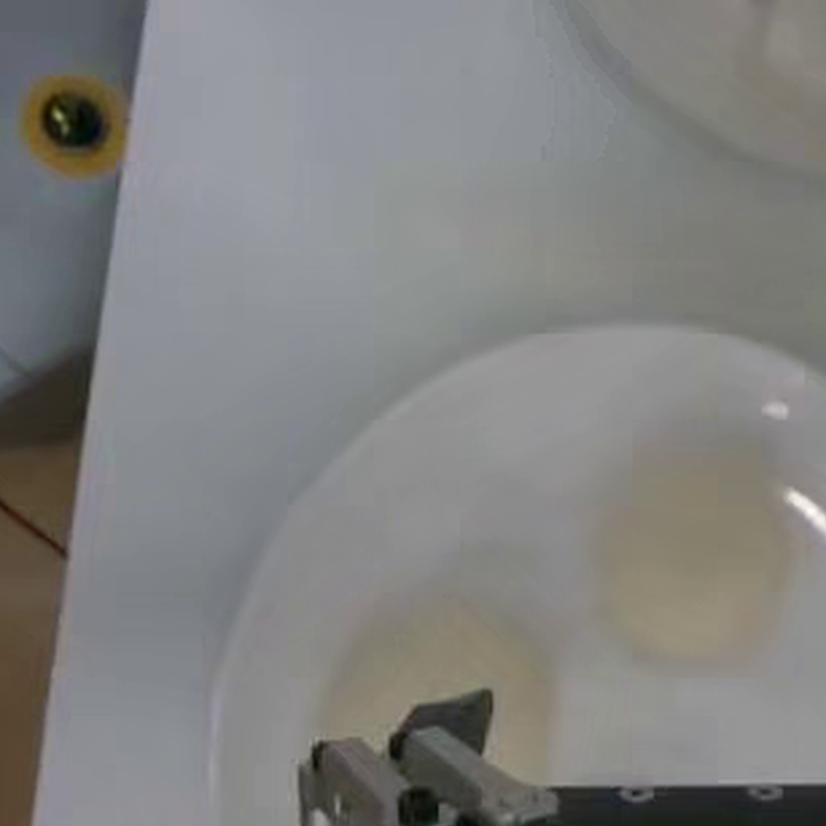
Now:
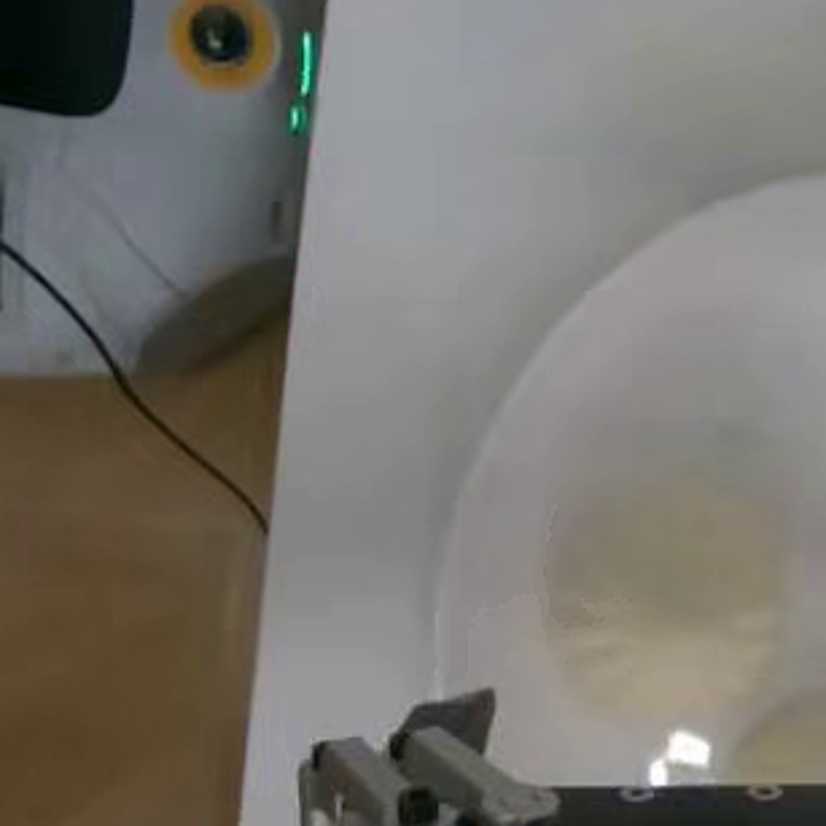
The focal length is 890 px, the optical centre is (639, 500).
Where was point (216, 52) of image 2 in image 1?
[68, 138]
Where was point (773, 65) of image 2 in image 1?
[541, 224]
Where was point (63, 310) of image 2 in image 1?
out of view
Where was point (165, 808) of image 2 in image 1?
out of view
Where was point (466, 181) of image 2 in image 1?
[254, 325]
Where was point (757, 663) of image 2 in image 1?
[528, 760]
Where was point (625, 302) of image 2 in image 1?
[394, 440]
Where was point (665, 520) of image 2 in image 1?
[439, 633]
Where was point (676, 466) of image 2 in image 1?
[449, 584]
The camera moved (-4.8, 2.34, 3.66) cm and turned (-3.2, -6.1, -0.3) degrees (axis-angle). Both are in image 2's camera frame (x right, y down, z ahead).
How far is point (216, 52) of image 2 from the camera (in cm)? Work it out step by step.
Match in image 1: (68, 138)
Lens distortion: too large to triangulate
Depth by eye ≈ 73.9 cm
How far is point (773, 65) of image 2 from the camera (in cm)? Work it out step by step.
Match in image 1: (541, 224)
Lens distortion: small
Corrected for the turn = (541, 224) rotated by (3.2, 6.1, 0.3) degrees = (637, 170)
Disparity in x = 637 - 773 = -136 px
Pixels from centre = 637 - 639 = -2 px
Depth = (focal length · move right - pixels from centre · move ahead) / disparity = (890 · (-4.8) - (-2) · 3.66) / (-136) = (-4272 - (-7.32)) / (-136) = -4264.68 / (-136) = 31.4 cm
